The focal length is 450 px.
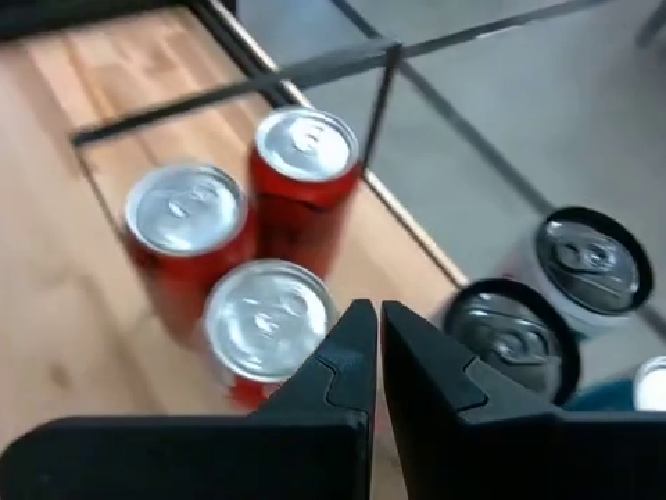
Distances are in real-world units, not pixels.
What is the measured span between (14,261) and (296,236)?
0.835ft

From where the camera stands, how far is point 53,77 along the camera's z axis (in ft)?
1.552

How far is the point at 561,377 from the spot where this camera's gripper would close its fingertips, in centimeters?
9.0

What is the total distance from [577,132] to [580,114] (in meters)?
0.125

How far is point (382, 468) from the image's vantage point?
11.09 inches

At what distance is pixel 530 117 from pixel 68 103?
6.054ft

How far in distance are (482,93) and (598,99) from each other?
1.916ft

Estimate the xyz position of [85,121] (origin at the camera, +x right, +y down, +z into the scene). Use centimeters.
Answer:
(-24.3, -12.6, 44.8)

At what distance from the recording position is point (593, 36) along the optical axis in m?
2.291

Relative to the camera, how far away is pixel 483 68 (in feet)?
6.588

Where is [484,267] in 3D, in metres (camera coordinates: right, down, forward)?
(0.494, 0.056, 1.459)

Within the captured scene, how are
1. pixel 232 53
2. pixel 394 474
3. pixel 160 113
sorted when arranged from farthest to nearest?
1. pixel 232 53
2. pixel 394 474
3. pixel 160 113

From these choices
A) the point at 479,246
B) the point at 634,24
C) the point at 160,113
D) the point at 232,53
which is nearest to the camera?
the point at 160,113

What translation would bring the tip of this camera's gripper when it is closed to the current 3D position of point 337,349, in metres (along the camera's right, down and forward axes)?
(-0.012, -0.001, -0.031)

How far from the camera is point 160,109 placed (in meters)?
0.225

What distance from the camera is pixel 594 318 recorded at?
18.0 cm

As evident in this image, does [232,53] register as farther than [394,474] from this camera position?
Yes

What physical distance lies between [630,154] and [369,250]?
1961mm

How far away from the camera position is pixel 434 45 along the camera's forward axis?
2.044 meters

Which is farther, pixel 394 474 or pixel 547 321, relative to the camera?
pixel 394 474

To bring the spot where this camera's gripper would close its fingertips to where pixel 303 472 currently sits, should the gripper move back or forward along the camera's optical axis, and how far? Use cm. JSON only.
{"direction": "back", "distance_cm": 7.3}

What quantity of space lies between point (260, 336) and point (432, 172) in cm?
153.5

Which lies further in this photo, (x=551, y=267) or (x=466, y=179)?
(x=466, y=179)

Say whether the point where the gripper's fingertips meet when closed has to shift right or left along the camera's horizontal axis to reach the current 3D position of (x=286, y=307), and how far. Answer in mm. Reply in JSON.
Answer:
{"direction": "left", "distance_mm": 33}

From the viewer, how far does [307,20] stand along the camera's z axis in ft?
6.514

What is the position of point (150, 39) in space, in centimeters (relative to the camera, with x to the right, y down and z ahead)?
(-21.0, -24.3, 52.4)

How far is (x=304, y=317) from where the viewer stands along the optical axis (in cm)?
19.2
